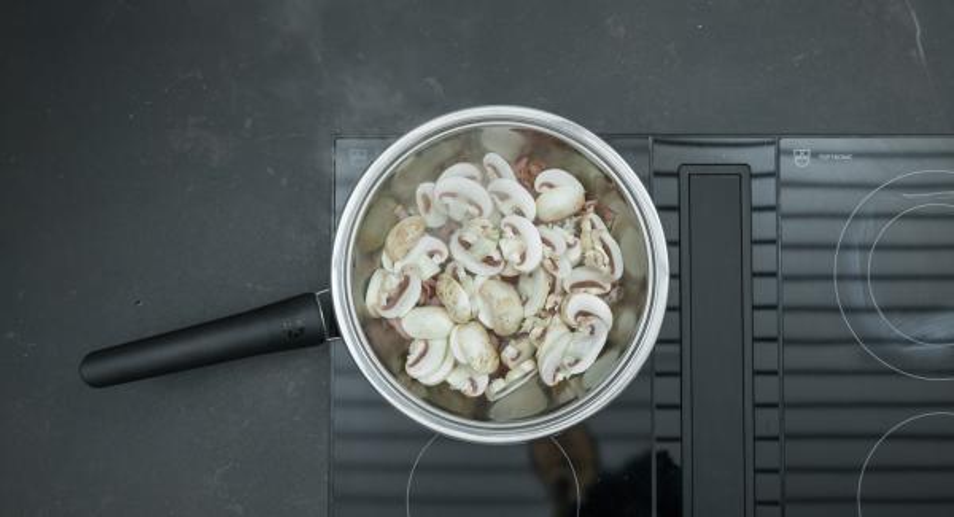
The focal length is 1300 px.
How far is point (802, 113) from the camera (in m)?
1.05
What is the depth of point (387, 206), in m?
0.95
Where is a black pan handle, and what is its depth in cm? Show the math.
Location: (217, 342)
Edges: (80, 374), (331, 314)
Span in the image = sqrt((331 - 80)^2 + (374 - 314)^2) = 258 px
Real span: about 19.6 cm
Distance = focal length * real span / span in the image = 1300 * 19.6 / 258 = 98.8 cm
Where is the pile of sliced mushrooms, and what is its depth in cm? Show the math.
Location: (500, 277)
Edges: (372, 315), (617, 245)
Span in the image = sqrt((617 - 372)^2 + (315 - 245)^2) = 255 px
Real span: about 18.9 cm
Distance = focal length * real span / span in the image = 1300 * 18.9 / 255 = 96.4 cm
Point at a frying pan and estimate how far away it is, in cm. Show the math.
Location: (385, 341)
Edges: (80, 374), (662, 231)
Span in the image = sqrt((662 - 80)^2 + (374 - 231)^2) = 599 px
Real span: about 43.2 cm
Distance = focal length * real span / span in the image = 1300 * 43.2 / 599 = 93.8 cm
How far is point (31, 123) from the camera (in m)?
1.08
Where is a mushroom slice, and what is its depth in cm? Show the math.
Location: (461, 198)
Edges: (434, 188), (492, 209)
Span in the image = sqrt((492 - 434)^2 + (209 - 188)^2) = 62 px
Real span: about 4.5 cm
Distance = focal length * real span / span in the image = 1300 * 4.5 / 62 = 94.4 cm
